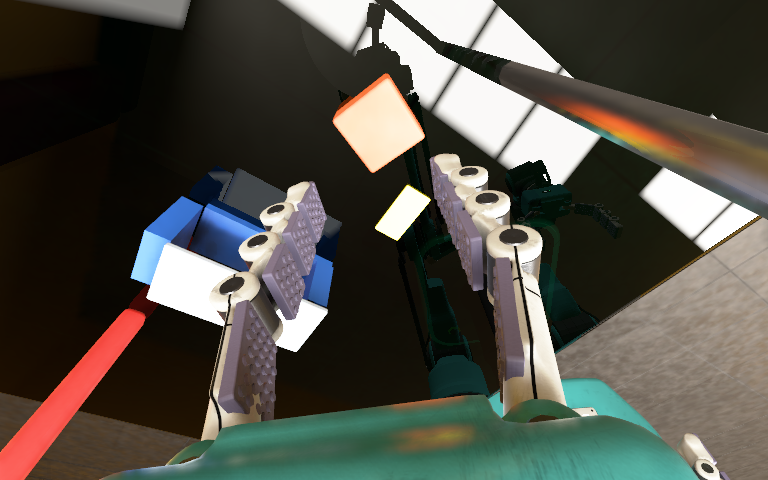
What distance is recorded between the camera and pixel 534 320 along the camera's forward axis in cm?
7.3

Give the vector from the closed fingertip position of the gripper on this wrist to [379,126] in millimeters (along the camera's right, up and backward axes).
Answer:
(0, 74, -105)

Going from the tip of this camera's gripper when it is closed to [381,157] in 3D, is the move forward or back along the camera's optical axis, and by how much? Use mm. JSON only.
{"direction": "forward", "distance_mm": 119}

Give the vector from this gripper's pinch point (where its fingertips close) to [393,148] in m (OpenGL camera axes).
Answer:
(0.012, 0.060, -0.115)

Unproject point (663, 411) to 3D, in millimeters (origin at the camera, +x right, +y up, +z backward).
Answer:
(1847, -1133, -2109)

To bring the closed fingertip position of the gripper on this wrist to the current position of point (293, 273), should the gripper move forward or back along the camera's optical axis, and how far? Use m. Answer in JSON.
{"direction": "back", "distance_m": 0.032}

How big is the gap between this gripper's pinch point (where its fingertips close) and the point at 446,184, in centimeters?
3.6

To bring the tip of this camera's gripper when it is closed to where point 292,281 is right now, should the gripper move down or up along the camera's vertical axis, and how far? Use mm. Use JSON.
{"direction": "down", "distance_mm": 31}

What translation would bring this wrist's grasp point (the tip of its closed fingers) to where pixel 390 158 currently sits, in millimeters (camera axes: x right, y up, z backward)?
(9, 53, -120)

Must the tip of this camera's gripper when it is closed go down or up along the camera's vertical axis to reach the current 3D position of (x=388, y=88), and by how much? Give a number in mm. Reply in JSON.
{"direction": "up", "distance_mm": 97}

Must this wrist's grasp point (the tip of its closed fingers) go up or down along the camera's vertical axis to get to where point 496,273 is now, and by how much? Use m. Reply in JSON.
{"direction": "down", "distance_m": 0.025}

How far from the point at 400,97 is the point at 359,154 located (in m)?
0.06

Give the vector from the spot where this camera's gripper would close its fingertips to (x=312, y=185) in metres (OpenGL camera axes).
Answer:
(-0.031, 0.011, -0.009)

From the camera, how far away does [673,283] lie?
1456 mm

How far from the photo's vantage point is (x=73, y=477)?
2.48m

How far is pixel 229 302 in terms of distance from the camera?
93 millimetres

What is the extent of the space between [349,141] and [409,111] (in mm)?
53

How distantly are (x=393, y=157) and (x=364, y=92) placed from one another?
0.06 meters

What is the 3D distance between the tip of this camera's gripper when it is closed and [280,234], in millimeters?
46

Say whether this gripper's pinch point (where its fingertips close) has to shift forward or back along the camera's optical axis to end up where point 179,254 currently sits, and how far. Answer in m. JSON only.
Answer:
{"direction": "forward", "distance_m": 0.107}
